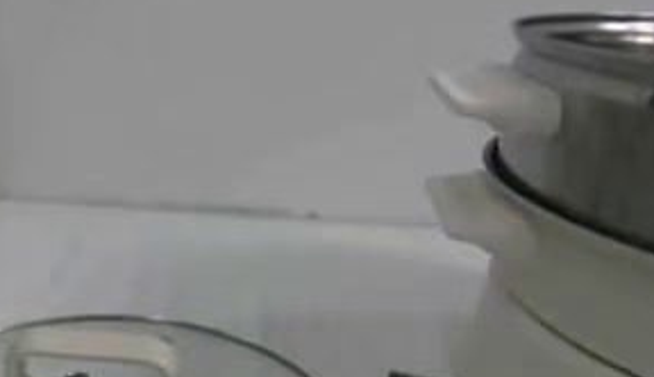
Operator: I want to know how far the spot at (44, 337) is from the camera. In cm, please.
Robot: The camera is 34.7 centimeters from the spot at (44, 337).
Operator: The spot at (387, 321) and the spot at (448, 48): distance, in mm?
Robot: 267 millimeters or so.
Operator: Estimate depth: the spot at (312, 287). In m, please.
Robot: Approximately 0.589 meters.
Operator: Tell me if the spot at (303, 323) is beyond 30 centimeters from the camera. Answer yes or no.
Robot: Yes
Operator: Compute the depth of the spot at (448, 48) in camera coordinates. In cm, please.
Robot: Somewhere near 68.9 centimeters.
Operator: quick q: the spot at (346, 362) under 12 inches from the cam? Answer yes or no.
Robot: No
